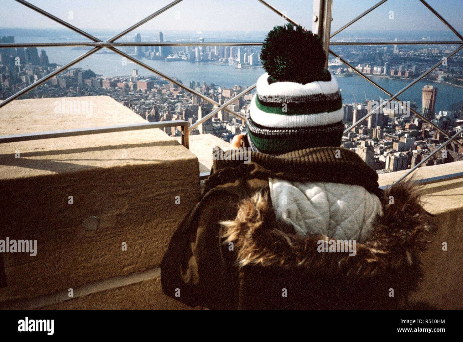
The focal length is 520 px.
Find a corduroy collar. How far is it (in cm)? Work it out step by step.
Location: (300, 166)
Edge pixels: (212, 162), (376, 173)
Span in the image = √((376 − 212)² + (173 − 162)²) = 164 px
Physical span ≈ 31.6 cm
Distance = focal length × physical span ÷ span in the image = 520 × 31.6 ÷ 164 = 100.2 cm
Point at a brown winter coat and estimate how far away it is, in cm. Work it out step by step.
Location: (289, 260)
Edge pixels: (170, 245), (430, 238)
Span in the image = √((430 − 170)² + (245 − 238)²) = 260 px
Physical span ≈ 49.3 cm
Distance = focal length × physical span ÷ span in the image = 520 × 49.3 ÷ 260 = 98.6 cm
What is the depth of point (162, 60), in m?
1.529
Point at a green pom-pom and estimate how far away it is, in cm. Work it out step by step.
Location: (293, 56)
Edge pixels: (264, 41), (330, 76)
Span in the image = √((330 − 264)² + (76 − 41)²) = 75 px
Physical span ≈ 14.9 cm
Distance = focal length × physical span ÷ span in the image = 520 × 14.9 ÷ 75 = 103.3 cm
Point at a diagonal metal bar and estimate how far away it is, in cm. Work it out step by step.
Location: (172, 80)
Edge pixels: (109, 47), (245, 119)
Span in the image = √((245 − 109)² + (119 − 47)²) = 154 px
Physical span ≈ 43.4 cm
Distance = focal length × physical span ÷ span in the image = 520 × 43.4 ÷ 154 = 146.5 cm
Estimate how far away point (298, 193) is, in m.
0.975
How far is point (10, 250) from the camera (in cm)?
112.9
